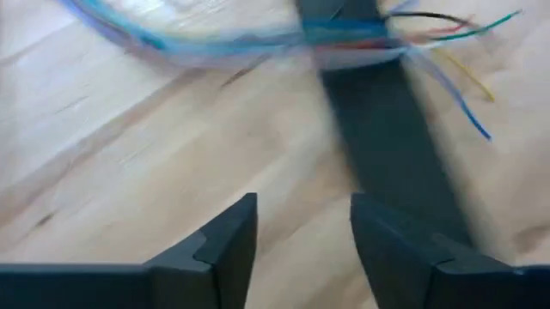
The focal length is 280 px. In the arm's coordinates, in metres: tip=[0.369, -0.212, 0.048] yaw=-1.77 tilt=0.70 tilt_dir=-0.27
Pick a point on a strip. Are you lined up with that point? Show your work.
Strip: pixel (388, 147)
Spot straight below the gripper: (287, 223)
Offset right in the picture ≈ 0.065 m
Offset up in the picture ≈ 0.048 m
Picture right, in the arm's axes = (cos(yaw), sin(yaw)) = (cos(-1.77), sin(-1.77)) = (-0.198, -0.980)
Picture up, in the arm's axes = (-sin(yaw), cos(yaw)) = (0.980, -0.198)
Move = offset right * picture right + offset up * picture up = 0.065 * (-0.198, -0.980) + 0.048 * (0.980, -0.198) = (0.034, -0.073) m
Goal = tip + move = (0.369, -0.212) + (0.034, -0.073) = (0.403, -0.285) m
Distance to move = sqrt(0.034^2 + (-0.073)^2) = 0.081 m
Lined up (within 0.02 m)? 0.081 >= 0.02, so no
